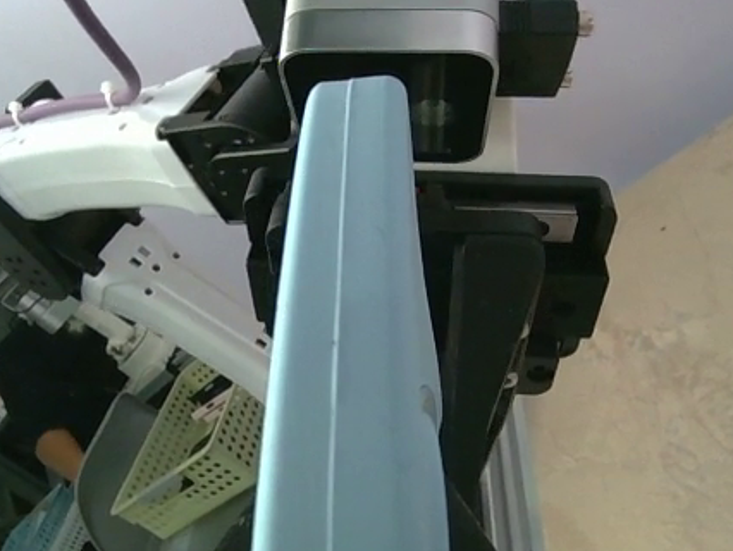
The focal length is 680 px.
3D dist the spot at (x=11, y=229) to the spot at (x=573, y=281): 368 mm.
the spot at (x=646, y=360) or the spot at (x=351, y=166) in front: The spot at (x=351, y=166).
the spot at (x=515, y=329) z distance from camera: 158 mm.
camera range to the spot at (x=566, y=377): 559 mm.
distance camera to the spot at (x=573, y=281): 194 mm.
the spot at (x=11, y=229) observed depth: 423 mm.
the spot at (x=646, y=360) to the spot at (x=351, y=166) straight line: 477 mm.
